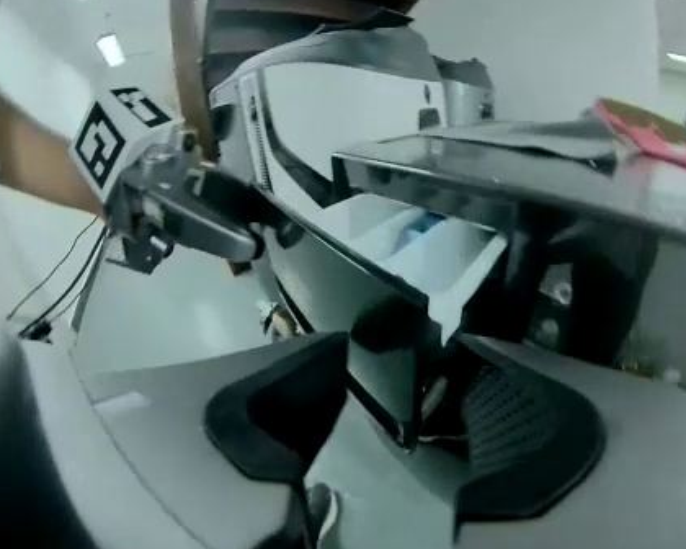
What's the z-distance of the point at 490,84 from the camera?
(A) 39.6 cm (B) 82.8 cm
B
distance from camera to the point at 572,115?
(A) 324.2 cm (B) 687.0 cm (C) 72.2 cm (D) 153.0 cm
C
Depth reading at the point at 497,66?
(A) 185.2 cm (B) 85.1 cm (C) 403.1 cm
B
